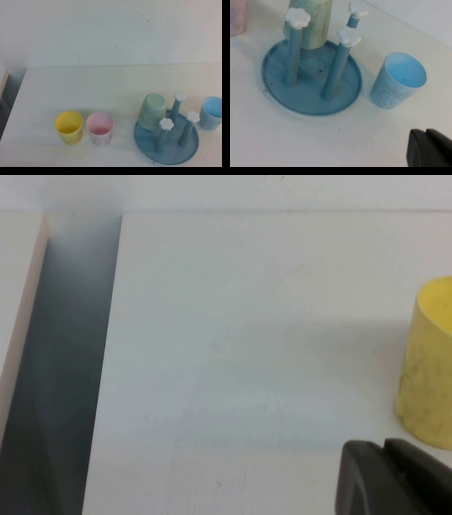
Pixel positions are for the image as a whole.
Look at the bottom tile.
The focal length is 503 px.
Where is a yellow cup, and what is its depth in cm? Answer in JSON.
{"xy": [426, 361], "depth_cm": 27.8}
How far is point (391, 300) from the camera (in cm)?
43.3
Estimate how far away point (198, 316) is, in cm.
41.7
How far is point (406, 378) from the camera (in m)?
0.30
